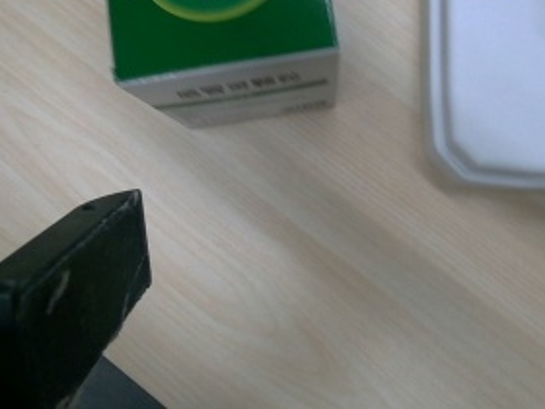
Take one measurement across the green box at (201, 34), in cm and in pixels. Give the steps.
Physical size ≈ 7.4 cm
Edges: (111, 34), (335, 34)
Size in pixels = 335 - 111 = 224 px
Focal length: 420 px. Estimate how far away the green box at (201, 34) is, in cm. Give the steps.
Depth = focal length · physical size / size in pixels = 420 · 7.4 / 224 = 13.9 cm
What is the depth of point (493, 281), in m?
0.202
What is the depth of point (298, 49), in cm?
13.8
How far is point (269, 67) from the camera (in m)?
0.142
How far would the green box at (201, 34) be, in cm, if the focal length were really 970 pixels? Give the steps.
Depth = focal length · physical size / size in pixels = 970 · 7.4 / 224 = 32.0 cm
